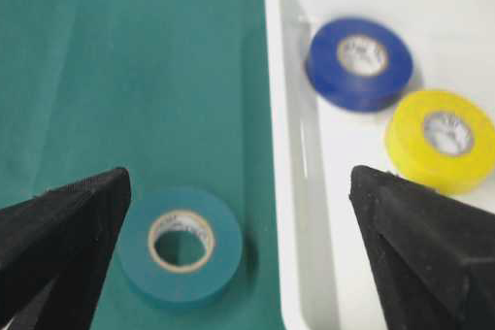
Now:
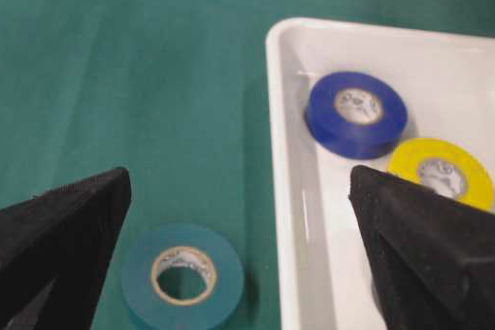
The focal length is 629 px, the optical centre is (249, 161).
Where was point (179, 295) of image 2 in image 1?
[177, 261]
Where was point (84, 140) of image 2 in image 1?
[75, 96]
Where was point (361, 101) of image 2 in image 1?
[365, 50]
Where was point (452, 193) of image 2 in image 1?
[458, 149]
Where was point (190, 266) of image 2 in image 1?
[188, 230]
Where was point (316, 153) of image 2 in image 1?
[317, 107]
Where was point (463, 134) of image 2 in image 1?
[471, 83]
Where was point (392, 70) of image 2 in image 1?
[398, 14]
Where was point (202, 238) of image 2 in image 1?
[200, 201]
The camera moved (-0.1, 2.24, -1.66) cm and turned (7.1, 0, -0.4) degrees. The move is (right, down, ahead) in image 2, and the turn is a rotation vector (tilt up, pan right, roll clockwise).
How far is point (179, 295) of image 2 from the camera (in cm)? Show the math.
Same point in image 1: (177, 261)
Lens distortion: small
With the camera's turn undone = (177, 261) rotated by (-7.1, 0, 0.4) degrees = (174, 342)
Shift in y = 342 − 295 = 47 px
Pixels from centre = 342 − 161 = 181 px
Depth = (focal length × move down − pixels from centre × move ahead) ÷ shift = (629 × 2.24 − 181 × (-1.66)) ÷ 47 = (1408.96 − (-300.46)) ÷ 47 = 1709.42 ÷ 47 = 36.4 cm
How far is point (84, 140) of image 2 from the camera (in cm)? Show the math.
Same point in image 1: (75, 96)
Lens distortion: small
With the camera's turn undone = (75, 96) rotated by (-7.1, 0, 0.4) degrees = (76, 173)
Shift in y = 173 − 140 = 33 px
Pixels from centre = 173 − 161 = 12 px
Depth = (focal length × move down − pixels from centre × move ahead) ÷ shift = (629 × 2.24 − 12 × (-1.66)) ÷ 33 = (1408.96 − (-19.92)) ÷ 33 = 1428.88 ÷ 33 = 43.3 cm
